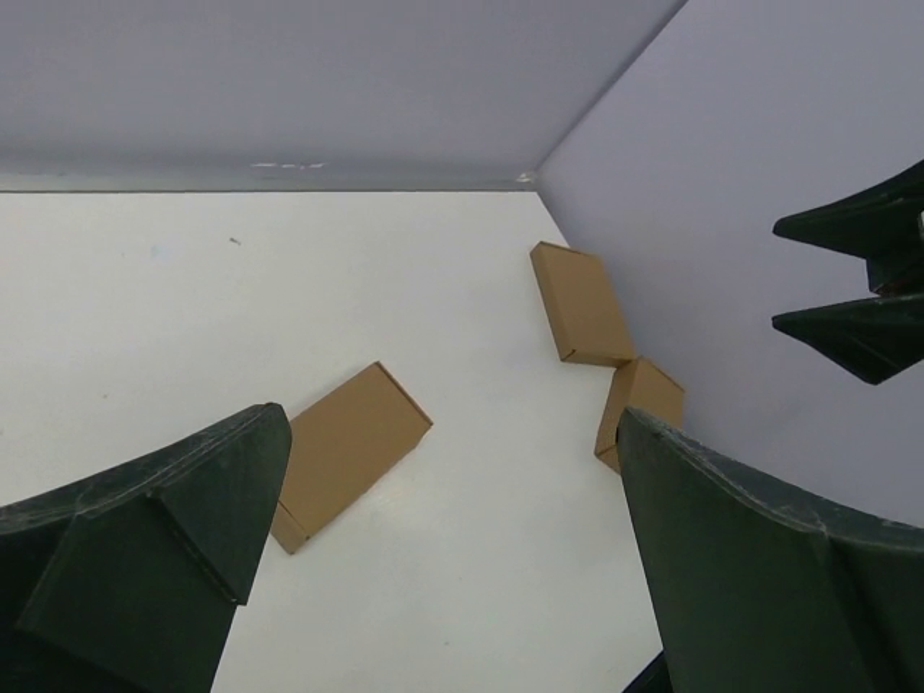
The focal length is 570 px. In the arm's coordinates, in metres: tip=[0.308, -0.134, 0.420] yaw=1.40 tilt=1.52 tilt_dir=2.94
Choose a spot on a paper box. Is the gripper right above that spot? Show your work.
Paper box: at (347, 451)
Where the gripper would land: (193, 633)
Gap right in the picture ≈ 0.085 m
Gap up in the picture ≈ 0.158 m
Picture right, in the arm's axes = (cos(yaw), sin(yaw)) = (cos(1.40), sin(1.40)) = (0.170, 0.985)
Picture up, in the arm's axes = (-sin(yaw), cos(yaw)) = (-0.985, 0.170)
Move = gap right × picture right + gap up × picture up = 0.085 × (0.170, 0.985) + 0.158 × (-0.985, 0.170) = (-0.141, 0.111) m
Target = tip + move = (0.308, -0.134) + (-0.141, 0.111) = (0.167, -0.023) m
Length of the move = √((-0.141)² + 0.111²) = 0.179 m
Lined up (within 0.02 m)? 0.179 ≥ 0.02, so no
